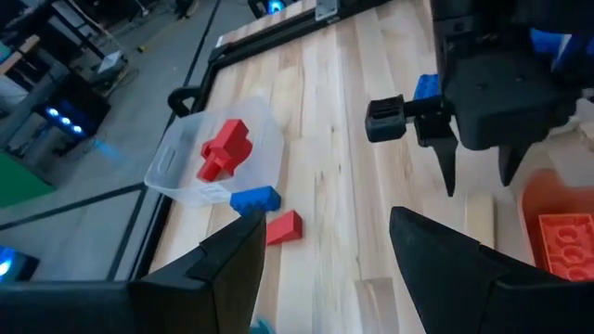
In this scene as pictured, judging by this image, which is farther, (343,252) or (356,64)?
(356,64)

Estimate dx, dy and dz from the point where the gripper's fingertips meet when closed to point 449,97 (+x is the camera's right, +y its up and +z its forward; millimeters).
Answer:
(93, 69, 95)

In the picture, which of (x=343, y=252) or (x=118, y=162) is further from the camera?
(x=118, y=162)

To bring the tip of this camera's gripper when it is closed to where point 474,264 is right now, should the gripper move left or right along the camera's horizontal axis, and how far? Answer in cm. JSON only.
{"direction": "right", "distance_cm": 2.7}

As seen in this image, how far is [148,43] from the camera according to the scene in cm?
436.2

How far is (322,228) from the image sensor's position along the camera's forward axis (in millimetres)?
375

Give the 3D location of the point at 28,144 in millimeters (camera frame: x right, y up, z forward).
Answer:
(-2922, 277, 3197)

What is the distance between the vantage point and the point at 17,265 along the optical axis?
82.61 inches

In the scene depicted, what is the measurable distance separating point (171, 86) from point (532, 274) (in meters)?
3.49

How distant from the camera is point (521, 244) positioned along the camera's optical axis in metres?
0.28

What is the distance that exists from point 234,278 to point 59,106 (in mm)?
3890

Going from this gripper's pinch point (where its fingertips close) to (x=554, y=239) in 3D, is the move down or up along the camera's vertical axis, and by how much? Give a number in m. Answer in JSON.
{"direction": "down", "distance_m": 0.036}

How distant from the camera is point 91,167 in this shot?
110.89 inches

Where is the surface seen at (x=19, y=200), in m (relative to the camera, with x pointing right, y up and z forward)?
(-2.767, -0.304, 2.929)

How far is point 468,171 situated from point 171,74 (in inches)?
139.32

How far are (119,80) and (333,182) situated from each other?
4482 mm

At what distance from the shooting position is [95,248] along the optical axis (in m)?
2.05

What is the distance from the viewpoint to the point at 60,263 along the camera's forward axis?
209.8cm

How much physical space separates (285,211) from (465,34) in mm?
293

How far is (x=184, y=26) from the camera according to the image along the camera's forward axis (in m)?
4.13

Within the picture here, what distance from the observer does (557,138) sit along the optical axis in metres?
0.32

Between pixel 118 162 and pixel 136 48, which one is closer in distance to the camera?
pixel 118 162

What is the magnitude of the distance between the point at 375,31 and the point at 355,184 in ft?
1.15

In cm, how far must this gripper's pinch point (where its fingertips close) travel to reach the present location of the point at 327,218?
27.6

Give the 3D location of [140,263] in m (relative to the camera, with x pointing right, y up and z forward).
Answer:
(-0.242, -0.143, 0.454)

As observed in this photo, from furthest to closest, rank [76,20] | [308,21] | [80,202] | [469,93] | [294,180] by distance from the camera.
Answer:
[76,20] > [80,202] > [308,21] > [294,180] > [469,93]

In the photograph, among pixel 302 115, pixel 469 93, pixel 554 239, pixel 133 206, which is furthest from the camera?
pixel 133 206
